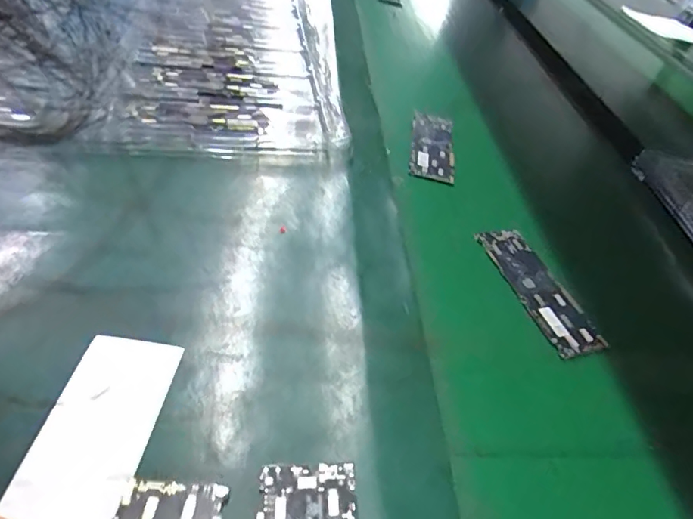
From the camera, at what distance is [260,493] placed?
221 mm

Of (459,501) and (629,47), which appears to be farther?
(629,47)

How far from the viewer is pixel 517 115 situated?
80.3 centimetres

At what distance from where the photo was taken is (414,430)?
0.255 meters

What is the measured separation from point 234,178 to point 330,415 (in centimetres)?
23.6

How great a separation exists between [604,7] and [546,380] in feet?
4.072

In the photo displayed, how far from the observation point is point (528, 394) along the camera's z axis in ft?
0.950

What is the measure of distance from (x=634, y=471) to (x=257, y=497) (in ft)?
0.703

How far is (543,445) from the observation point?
267 millimetres

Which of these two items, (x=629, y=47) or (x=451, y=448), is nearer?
(x=451, y=448)

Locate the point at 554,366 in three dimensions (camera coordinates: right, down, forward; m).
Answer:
(0.139, 0.071, 0.310)

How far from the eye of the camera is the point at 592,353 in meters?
0.324

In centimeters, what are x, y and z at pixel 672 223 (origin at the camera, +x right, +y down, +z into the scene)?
(33.2, -3.7, 46.8)

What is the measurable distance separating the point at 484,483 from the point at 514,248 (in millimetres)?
206

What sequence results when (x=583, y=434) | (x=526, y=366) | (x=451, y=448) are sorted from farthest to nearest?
(x=526, y=366) → (x=583, y=434) → (x=451, y=448)

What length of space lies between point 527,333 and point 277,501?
203 millimetres

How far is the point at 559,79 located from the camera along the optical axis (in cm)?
75.3

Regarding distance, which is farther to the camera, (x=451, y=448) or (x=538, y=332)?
(x=538, y=332)

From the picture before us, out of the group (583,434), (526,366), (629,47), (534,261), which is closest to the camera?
(583,434)

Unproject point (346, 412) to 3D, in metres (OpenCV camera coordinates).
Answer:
(0.000, 0.086, 0.264)

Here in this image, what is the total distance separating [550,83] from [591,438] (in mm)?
643

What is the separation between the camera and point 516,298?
35.3 cm

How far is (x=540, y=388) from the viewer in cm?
29.5
